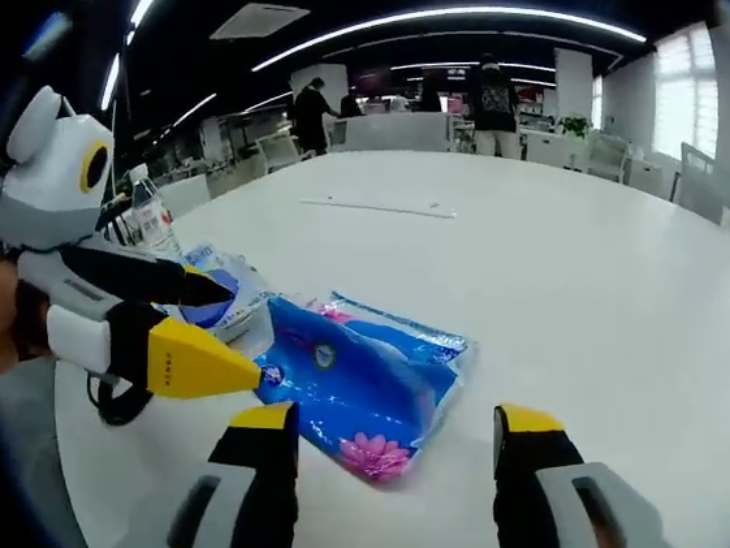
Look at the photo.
Verify: pixel [262, 129] has smaller depth from the camera than pixel [251, 199].
A: No B: Yes
-> A
What's the length of the vector from pixel [251, 199] to the white pack located at [245, 314]?
A: 505mm B: 956mm
-> A
Is the white pack located at [245, 314] or is pixel [479, 215] the farther one from the camera?
A: the white pack located at [245, 314] B: pixel [479, 215]
-> B
